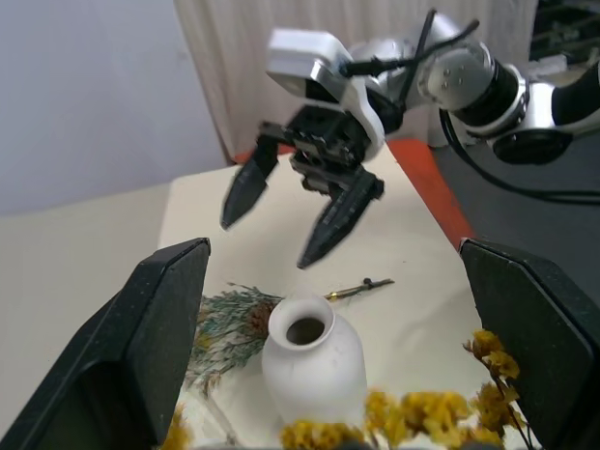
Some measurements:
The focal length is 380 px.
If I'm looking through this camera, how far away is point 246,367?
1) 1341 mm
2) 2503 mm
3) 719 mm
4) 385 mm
4)
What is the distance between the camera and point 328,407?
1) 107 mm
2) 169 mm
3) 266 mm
3)
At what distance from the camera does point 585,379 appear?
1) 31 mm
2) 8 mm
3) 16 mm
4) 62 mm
4)
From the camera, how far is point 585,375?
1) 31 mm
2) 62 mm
2)
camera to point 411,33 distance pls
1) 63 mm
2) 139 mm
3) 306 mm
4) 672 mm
3)
